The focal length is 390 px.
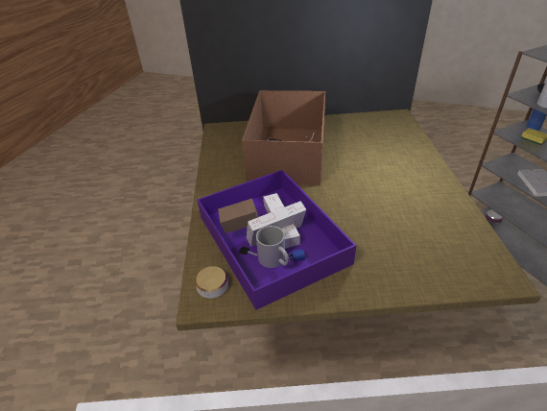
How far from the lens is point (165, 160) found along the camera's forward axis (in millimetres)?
2867

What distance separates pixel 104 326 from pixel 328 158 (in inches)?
50.67

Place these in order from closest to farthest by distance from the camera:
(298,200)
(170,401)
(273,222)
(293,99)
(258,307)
1. (170,401)
2. (258,307)
3. (273,222)
4. (298,200)
5. (293,99)

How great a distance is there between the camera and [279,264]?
42.58 inches

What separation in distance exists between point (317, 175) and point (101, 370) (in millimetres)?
1234

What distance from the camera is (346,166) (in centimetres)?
143.3

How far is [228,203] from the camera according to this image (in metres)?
1.270

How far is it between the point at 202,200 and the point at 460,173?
79.46 inches

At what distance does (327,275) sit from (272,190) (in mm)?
397

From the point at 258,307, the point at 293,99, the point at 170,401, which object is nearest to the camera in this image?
the point at 170,401

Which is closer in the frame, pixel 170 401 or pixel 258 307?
pixel 170 401

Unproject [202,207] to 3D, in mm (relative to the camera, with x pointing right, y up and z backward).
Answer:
(-214, -7, -1176)

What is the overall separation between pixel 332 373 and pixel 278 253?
82.6cm

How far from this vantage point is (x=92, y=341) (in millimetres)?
1767

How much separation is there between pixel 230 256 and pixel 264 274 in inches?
4.13

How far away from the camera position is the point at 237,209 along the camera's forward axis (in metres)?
1.106

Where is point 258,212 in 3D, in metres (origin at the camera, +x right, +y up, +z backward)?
(-0.048, -0.023, -1.256)

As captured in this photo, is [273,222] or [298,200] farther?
[298,200]

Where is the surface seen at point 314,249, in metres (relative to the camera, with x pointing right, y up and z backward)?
(0.117, -0.125, -1.126)

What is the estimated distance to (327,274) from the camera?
104.6 centimetres

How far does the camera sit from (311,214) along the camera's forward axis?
47.55 inches

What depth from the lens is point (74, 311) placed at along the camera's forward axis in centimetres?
189.3

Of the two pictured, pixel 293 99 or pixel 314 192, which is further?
pixel 293 99
